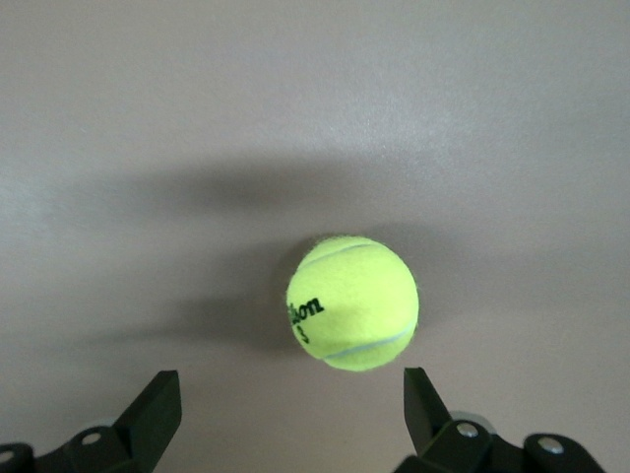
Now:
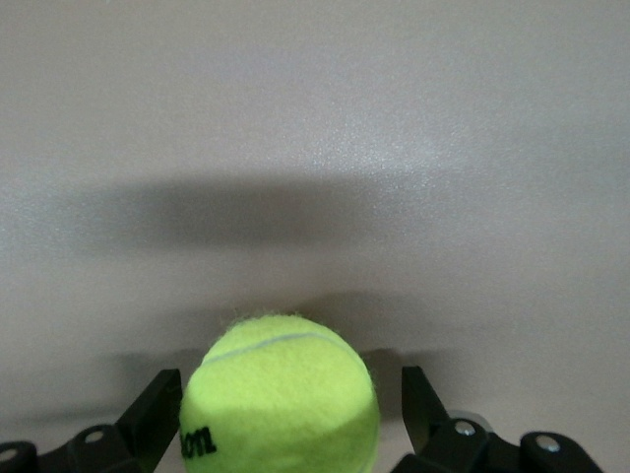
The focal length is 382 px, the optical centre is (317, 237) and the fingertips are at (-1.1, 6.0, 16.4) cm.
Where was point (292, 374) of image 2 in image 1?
[367, 265]
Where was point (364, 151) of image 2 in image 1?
[387, 128]
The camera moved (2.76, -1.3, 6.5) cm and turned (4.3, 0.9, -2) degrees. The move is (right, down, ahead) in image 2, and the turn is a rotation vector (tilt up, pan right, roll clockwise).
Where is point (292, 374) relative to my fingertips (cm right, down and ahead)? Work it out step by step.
Same point in image 1: (367, 265)
Lens distortion: small
Without the rotation = (367, 265) rotated by (-4.3, -0.9, 2) degrees = (360, 296)
Disparity in y = 296 - 374 = -78 px
Pixels from centre = 296 - 237 = 59 px
Depth = (focal length * move down - pixels from centre * move ahead) / disparity = (382 * (-1.3) - 59 * 6.5) / (-78) = (-496.6 - 383.5) / (-78) = -880.1 / (-78) = 11.3 cm
Right of the camera = (x - centre x) * depth / focal length = (292 - 317) * 11.3 / 382 = -0.7 cm
Down from the camera = (y - centre y) * depth / focal length = (374 - 237) * 11.3 / 382 = 4.1 cm
Offset = (right, down, depth) - fingertips = (-0.7, 4.1, 11.3) - (-1.1, 6.0, 16.4) = (0.4, -1.9, -5.1) cm
Between the fingers? no
